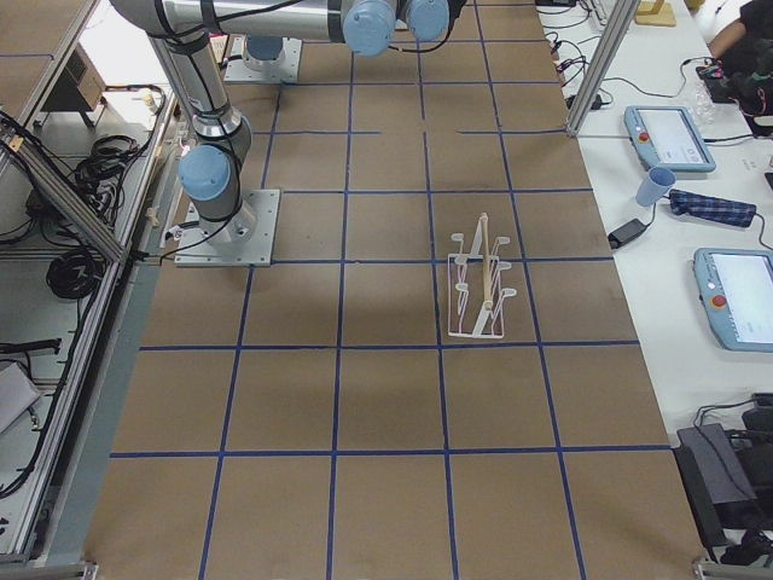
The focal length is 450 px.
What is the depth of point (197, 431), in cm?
96.9
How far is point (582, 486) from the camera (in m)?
0.91
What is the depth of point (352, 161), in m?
1.36
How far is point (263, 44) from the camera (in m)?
1.35
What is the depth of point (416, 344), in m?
1.06
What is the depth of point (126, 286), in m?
2.07
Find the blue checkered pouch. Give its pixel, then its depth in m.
(681, 202), 1.330 m
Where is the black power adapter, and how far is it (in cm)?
(616, 238), 127.4 cm
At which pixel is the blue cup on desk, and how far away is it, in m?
(658, 179), 1.315 m
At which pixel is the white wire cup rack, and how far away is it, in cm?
(475, 277), 114.3 cm
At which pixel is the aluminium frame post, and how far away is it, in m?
(610, 52), 1.155 m
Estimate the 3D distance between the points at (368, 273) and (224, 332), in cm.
38.7
